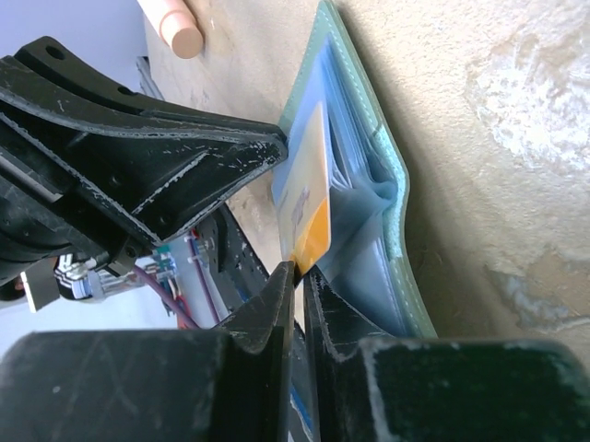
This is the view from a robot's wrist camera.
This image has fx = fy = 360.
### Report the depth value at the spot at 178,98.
About 15.9 inches

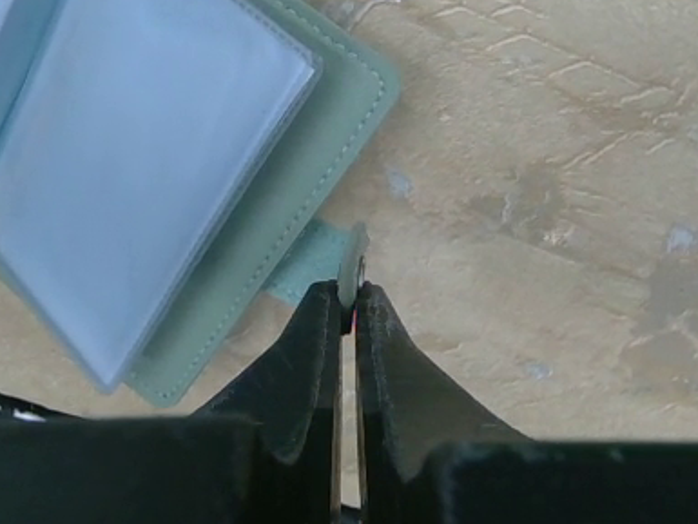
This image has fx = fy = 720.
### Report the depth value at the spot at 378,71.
About 5.5 inches

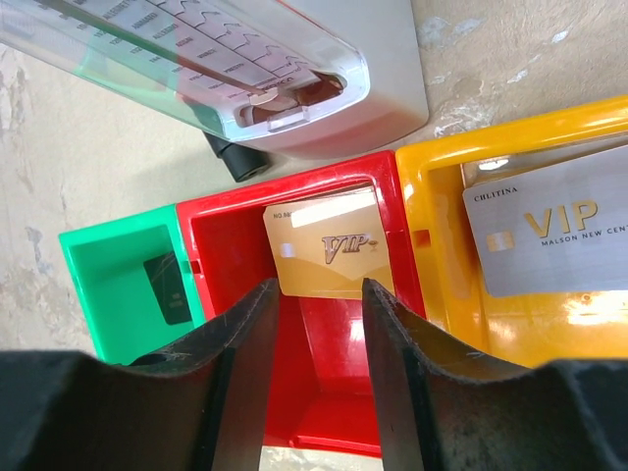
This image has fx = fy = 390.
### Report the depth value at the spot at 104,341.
About 10.5 inches

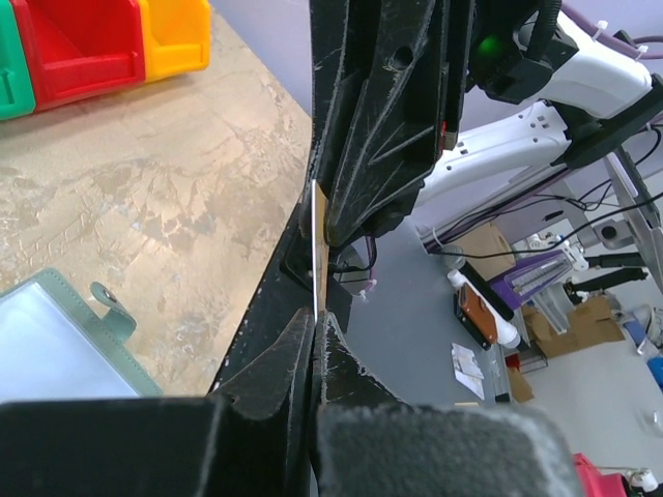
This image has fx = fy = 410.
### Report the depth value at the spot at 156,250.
About 13.4 inches

